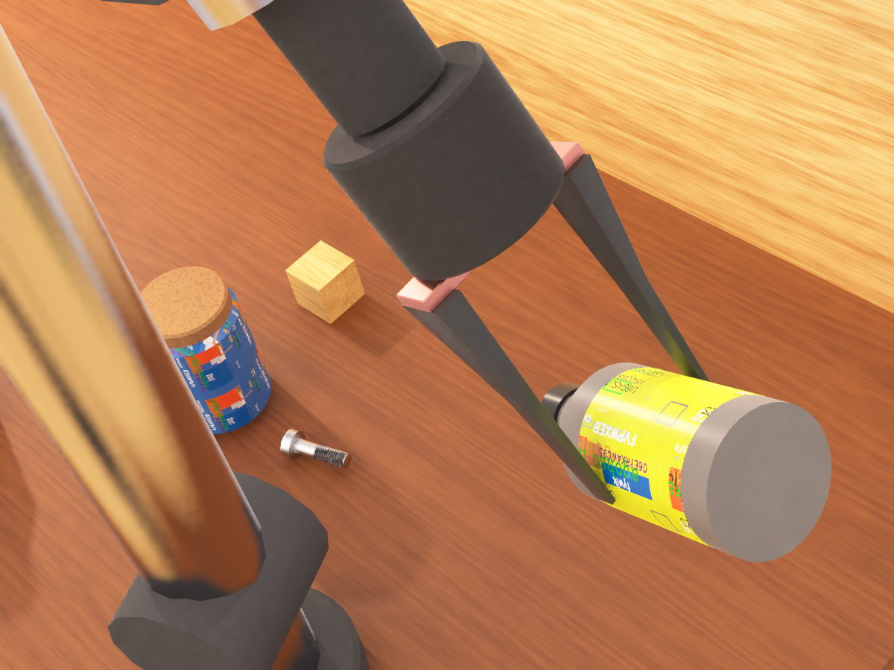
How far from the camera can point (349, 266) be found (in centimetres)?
115.8

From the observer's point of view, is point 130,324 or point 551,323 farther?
point 551,323

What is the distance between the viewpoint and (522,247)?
46.98 inches

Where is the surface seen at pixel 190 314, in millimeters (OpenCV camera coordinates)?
(-188, -15, 1038)

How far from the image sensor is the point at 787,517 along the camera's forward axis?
53.4cm

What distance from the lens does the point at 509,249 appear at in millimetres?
1195

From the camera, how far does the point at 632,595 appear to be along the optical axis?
0.958 m

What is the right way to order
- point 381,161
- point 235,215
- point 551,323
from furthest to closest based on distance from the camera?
point 235,215, point 551,323, point 381,161

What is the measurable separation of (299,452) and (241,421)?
2.39 inches

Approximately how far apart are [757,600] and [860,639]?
0.070 metres

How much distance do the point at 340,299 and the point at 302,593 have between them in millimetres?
361

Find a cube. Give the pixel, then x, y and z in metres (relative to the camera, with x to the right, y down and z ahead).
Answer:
(325, 281), at (-0.098, -0.043, 1.148)

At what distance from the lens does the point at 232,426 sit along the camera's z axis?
1.104 meters

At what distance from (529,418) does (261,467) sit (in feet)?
1.855

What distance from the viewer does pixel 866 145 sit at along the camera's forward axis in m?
1.257

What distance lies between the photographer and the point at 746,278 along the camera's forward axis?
112.8 cm

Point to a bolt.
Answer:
(303, 447)

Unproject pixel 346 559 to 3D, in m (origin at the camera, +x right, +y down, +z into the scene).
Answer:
(-0.072, 0.161, 1.017)

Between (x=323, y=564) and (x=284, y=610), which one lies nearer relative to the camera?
(x=284, y=610)
